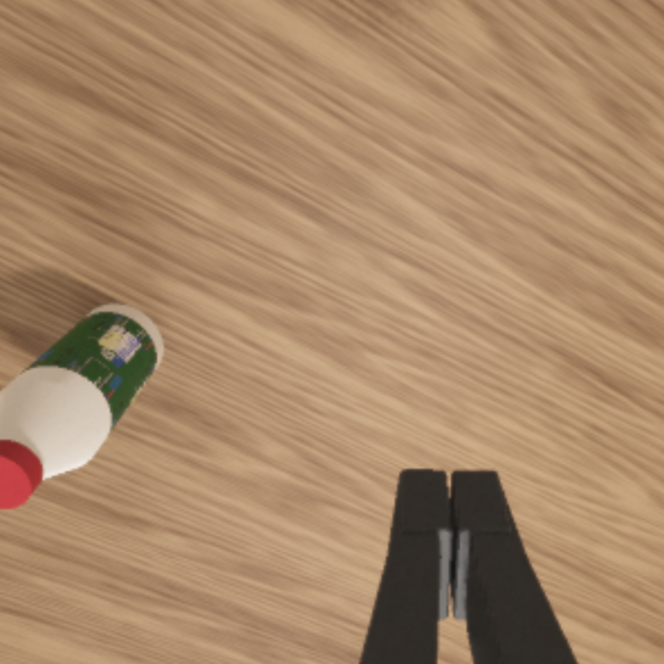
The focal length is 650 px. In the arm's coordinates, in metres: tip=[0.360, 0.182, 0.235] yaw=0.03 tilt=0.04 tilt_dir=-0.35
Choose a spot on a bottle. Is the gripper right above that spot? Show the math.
Bottle: pixel (63, 404)
Where the gripper would land: (402, 226)
Gap right in the image ≈ -0.172 m
Gap up in the image ≈ -0.059 m
Image right, in the arm's axes = (cos(yaw), sin(yaw)) = (cos(0.03), sin(0.03)) = (1.000, 0.030)
Image up, in the arm's axes = (-sin(yaw), cos(yaw)) = (-0.030, 1.000)
Move = gap right × image right + gap up × image up = -0.172 × (1.000, 0.030) + (-0.059) × (-0.030, 1.000) = (-0.170, -0.064) m
Goal = tip + move = (0.360, 0.182) + (-0.170, -0.064) = (0.190, 0.118) m
Length of the move = √((-0.170)² + (-0.064)²) = 0.182 m
Lined up (within 0.02 m)? 0.182 ≥ 0.02, so no
